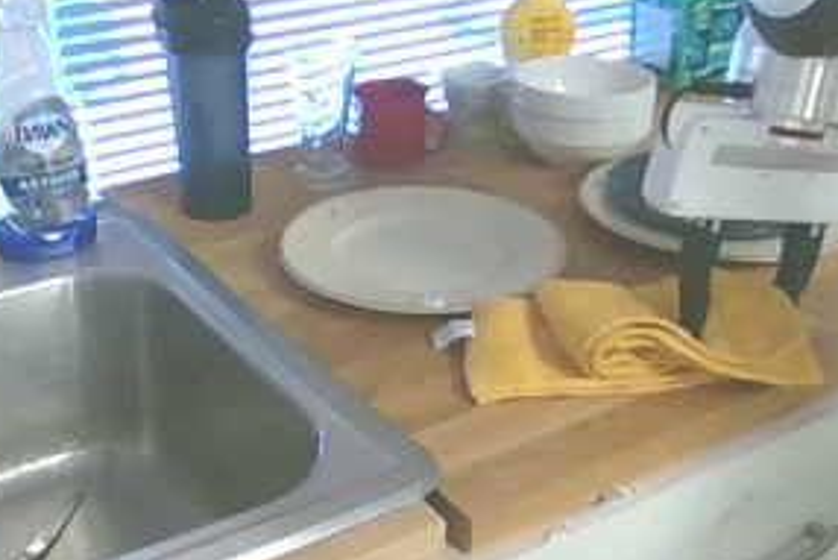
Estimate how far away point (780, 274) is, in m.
0.904
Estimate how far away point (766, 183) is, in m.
0.844
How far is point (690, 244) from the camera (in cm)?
86.0
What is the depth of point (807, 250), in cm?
88.3
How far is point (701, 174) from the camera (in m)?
0.824
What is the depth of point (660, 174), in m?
0.828
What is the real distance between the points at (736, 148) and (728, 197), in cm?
3.6
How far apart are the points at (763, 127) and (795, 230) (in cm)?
10.7
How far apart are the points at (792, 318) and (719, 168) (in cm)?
15.5
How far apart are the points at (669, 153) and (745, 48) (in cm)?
9.5
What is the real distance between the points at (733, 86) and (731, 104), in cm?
1.3
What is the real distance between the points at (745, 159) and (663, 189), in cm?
6.7
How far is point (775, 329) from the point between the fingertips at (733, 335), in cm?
3.8
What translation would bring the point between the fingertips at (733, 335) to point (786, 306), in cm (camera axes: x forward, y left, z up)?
0.0, -4.1, 2.3
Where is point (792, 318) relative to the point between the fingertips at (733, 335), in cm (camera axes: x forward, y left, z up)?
0.0, -4.5, 1.4
